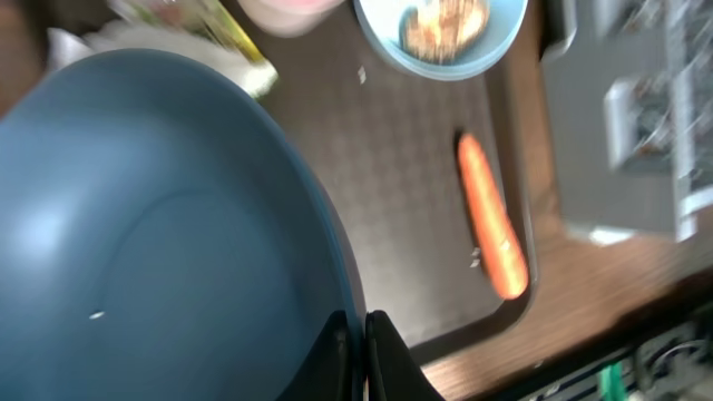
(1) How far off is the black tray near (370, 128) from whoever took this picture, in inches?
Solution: 10.6 inches or so.
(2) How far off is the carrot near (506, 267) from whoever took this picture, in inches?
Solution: 11.3 inches or so.
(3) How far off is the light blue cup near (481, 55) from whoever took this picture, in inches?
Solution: 9.9 inches or so.
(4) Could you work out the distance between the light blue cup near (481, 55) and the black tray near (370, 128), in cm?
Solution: About 9.2 centimeters.
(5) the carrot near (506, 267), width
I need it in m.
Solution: Maybe 0.026 meters.
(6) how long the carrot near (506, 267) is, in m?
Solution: 0.139 meters or so.
